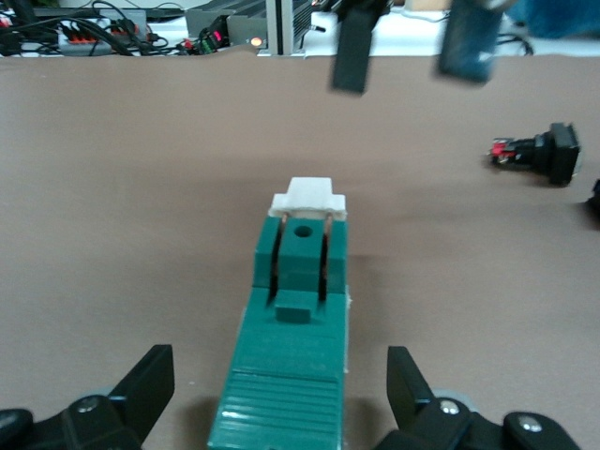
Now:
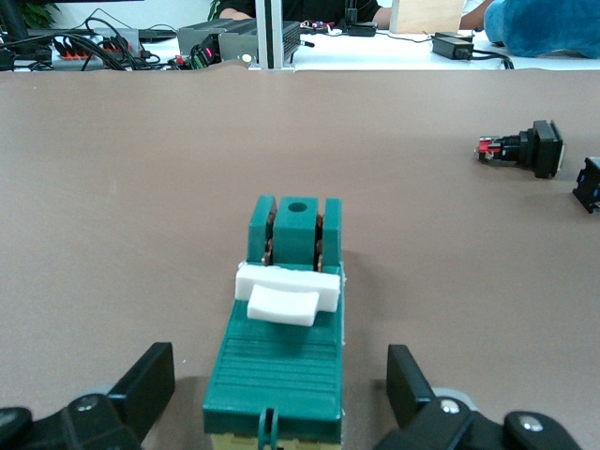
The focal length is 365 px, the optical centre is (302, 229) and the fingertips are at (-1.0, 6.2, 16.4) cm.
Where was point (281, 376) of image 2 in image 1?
[284, 415]
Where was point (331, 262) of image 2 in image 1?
[336, 290]
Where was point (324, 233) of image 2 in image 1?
[329, 261]
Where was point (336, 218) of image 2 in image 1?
[341, 244]
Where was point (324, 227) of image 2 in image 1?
[330, 254]
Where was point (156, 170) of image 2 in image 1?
[164, 171]
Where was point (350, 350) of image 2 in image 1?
[352, 369]
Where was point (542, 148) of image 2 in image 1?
[558, 154]
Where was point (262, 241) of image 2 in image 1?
[268, 268]
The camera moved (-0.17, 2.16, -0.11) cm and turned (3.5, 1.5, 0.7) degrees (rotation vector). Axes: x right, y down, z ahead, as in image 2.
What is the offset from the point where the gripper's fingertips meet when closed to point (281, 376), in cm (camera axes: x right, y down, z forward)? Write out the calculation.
In image 1: (284, 415)
Lens distortion: small
Without the rotation = (284, 415) rotated by (-3.5, -1.5, -0.7) degrees = (276, 445)
Parallax in y = 445 - 376 = 69 px
Pixels from centre = 445 - 229 = 216 px
Depth = (focal length * move down - pixels from centre * move ahead) / parallax = (365 * 2.16 - 216 * (-0.11)) / 69 = (788.4 - (-23.76)) / 69 = 812.16 / 69 = 11.8 cm
Right of the camera = (x - centre x) * depth / focal length = (281 - 302) * 11.8 / 365 = -0.7 cm
Down from the camera = (y - centre y) * depth / focal length = (376 - 229) * 11.8 / 365 = 4.8 cm
From the fingertips = (right, down, depth) - fingertips = (-0.7, 4.8, 11.8) - (-1.0, 6.2, 16.4) = (0.3, -1.4, -4.6) cm
Would closing now pinch that exact spot? no
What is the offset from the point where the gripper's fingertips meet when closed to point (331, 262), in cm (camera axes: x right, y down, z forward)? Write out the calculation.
In image 1: (336, 290)
Lens distortion: small
Without the rotation = (336, 290) rotated by (-3.5, -1.5, -0.7) degrees = (328, 313)
Parallax in y = 313 - 262 = 51 px
Pixels from centre = 313 - 229 = 84 px
Depth = (focal length * move down - pixels from centre * move ahead) / parallax = (365 * 2.16 - 84 * (-0.11)) / 51 = (788.4 - (-9.24)) / 51 = 797.64 / 51 = 15.6 cm
Right of the camera = (x - centre x) * depth / focal length = (331 - 302) * 15.6 / 365 = 1.2 cm
Down from the camera = (y - centre y) * depth / focal length = (262 - 229) * 15.6 / 365 = 1.4 cm
From the fingertips = (right, down, depth) - fingertips = (1.2, 1.4, 15.6) - (-1.0, 6.2, 16.4) = (2.2, -4.8, -0.8) cm
Would closing now pinch that exact spot? no
